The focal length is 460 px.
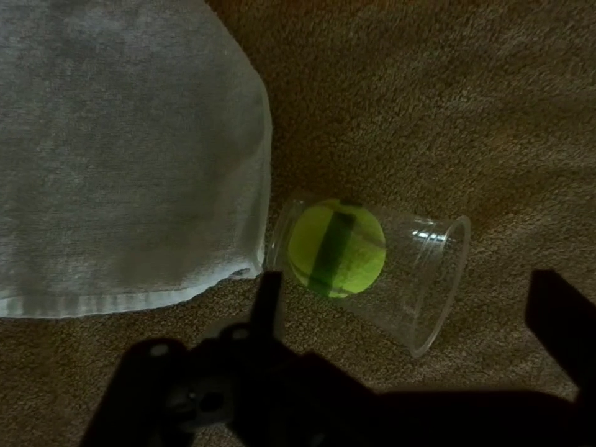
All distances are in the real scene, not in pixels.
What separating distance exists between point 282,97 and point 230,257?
0.11m

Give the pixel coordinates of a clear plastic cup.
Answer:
(413, 292)

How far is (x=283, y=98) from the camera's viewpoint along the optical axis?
311mm

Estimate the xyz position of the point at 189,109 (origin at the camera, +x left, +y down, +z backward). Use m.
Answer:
(0.072, -0.076, -0.307)

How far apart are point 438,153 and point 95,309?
265mm

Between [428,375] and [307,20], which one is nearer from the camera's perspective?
[307,20]

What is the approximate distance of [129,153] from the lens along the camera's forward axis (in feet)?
1.02

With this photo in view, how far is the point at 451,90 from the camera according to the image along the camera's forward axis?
0.31 m

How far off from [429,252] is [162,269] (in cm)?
19.1

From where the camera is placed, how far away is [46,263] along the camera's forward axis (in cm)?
31.6

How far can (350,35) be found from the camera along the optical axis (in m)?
0.30

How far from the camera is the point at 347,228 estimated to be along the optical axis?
0.892 feet

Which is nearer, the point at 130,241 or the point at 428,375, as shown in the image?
the point at 130,241

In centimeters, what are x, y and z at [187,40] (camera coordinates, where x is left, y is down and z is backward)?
(6.9, -11.6, -29.2)

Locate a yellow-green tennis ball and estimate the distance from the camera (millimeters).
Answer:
(336,248), 272 millimeters

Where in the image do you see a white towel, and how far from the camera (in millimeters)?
(89, 154), 311 millimeters

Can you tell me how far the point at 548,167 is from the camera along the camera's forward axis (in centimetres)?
32.0

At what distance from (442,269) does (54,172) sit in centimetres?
27.7

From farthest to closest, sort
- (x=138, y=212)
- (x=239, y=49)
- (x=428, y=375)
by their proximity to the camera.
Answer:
(x=428, y=375)
(x=138, y=212)
(x=239, y=49)

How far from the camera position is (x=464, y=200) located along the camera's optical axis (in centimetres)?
32.5
